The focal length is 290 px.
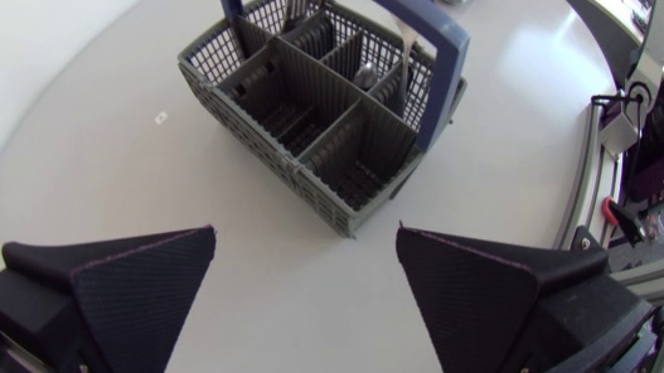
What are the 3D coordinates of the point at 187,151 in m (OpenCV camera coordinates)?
(-0.177, -0.040, 0.316)

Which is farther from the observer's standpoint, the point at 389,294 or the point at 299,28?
the point at 389,294

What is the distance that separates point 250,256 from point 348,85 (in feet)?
0.627

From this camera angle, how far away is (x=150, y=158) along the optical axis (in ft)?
1.025

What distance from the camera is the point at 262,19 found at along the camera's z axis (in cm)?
26.7

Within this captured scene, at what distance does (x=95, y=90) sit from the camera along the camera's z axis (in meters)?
0.355

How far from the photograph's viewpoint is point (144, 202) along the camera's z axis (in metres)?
0.294

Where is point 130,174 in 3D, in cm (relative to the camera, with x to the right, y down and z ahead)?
(-26.1, -1.0, 30.5)

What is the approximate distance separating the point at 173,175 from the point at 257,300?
17.7cm

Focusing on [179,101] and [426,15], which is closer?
[426,15]

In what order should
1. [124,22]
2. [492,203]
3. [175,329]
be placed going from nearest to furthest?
[175,329]
[492,203]
[124,22]

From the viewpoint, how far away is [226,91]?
0.226m

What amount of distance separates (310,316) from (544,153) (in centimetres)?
36.4

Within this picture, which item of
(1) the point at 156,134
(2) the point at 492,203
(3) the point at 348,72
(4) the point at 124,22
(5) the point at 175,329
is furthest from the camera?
(4) the point at 124,22

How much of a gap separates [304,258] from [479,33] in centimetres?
44.5

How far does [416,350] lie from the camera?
0.813ft

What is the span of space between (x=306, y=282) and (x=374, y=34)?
246 mm

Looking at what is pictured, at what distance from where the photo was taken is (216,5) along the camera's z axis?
0.413 meters

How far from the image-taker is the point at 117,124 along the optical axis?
331mm

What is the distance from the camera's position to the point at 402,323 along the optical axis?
0.258m

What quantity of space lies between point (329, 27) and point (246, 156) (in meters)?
0.171

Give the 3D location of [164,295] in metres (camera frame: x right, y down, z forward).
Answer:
(-0.045, 0.032, 0.065)

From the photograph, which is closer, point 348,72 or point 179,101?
point 348,72
